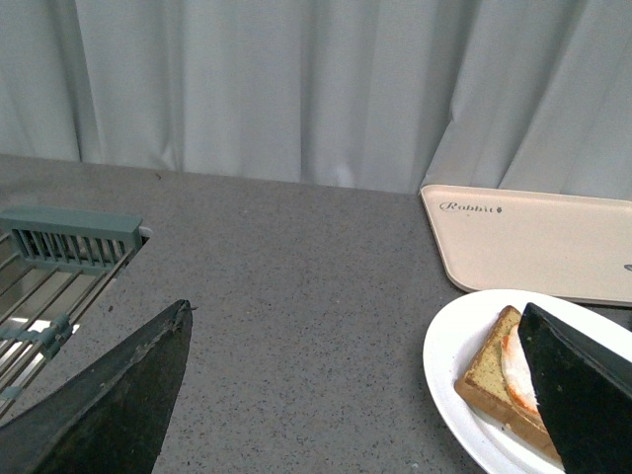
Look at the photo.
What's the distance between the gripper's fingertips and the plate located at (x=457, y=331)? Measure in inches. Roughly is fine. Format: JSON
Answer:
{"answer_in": 12}
